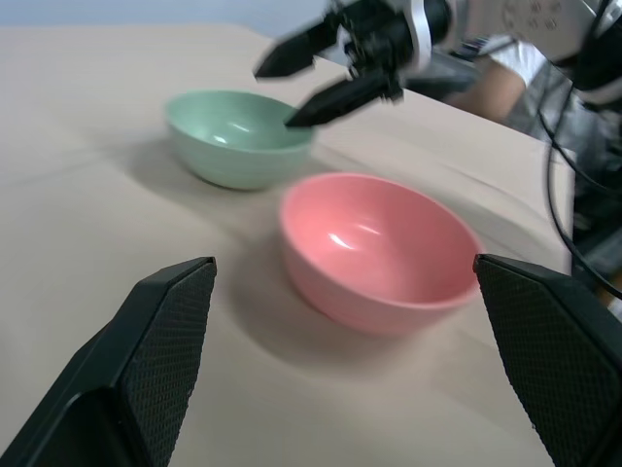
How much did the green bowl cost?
Can't tell from the photo.
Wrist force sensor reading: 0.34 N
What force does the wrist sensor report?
0.34 N
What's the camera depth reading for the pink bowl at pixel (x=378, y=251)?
roughly 30.0 centimeters
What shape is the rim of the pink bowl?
Round
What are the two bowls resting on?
Table
